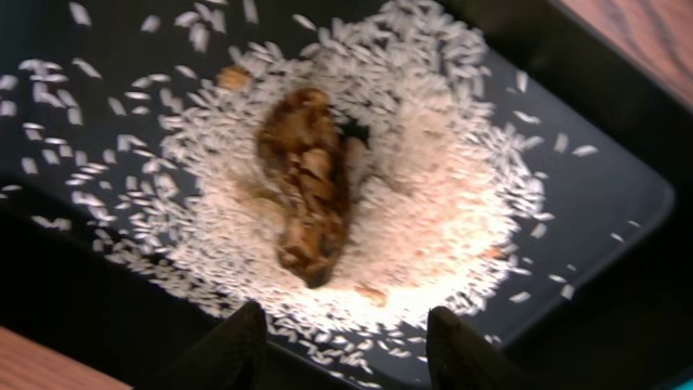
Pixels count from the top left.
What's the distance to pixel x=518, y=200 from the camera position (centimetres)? 13.2 cm
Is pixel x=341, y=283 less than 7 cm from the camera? no
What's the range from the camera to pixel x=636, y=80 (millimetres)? 81 mm
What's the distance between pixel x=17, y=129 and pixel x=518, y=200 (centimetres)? 20.2 cm
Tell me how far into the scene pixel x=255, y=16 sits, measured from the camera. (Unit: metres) 0.114 m
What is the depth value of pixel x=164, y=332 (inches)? 6.4 in
